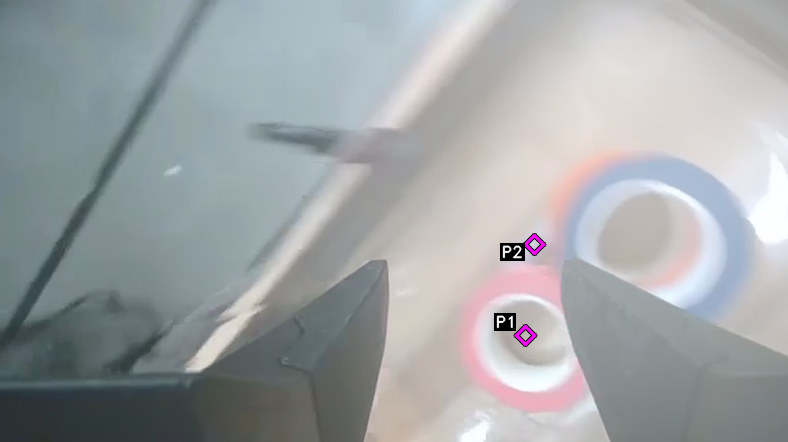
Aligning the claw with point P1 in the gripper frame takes 3.3 cm right and 8.5 cm down.
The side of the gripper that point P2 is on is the right.
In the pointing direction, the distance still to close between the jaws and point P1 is 8.6 cm.
